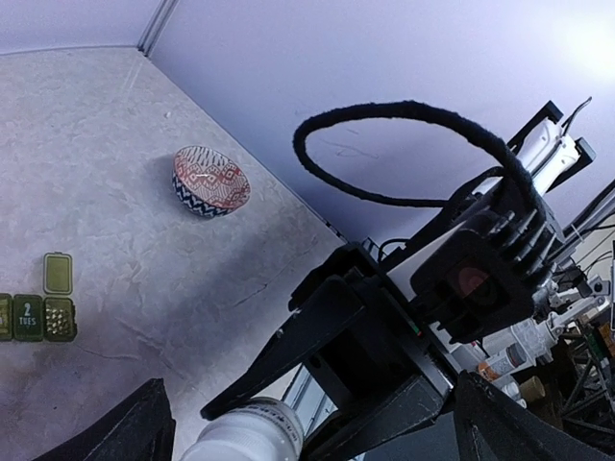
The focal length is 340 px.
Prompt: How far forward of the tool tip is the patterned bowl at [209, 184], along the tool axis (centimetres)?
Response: 41.2 cm

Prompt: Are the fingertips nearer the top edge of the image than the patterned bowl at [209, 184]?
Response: no

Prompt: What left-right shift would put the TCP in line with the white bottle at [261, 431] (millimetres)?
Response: left 15 mm

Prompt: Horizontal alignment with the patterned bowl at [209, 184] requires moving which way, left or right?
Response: left

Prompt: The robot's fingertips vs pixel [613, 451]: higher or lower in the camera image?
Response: higher

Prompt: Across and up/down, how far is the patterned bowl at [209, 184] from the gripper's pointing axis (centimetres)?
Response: left 14.7 cm, then down 6.7 cm

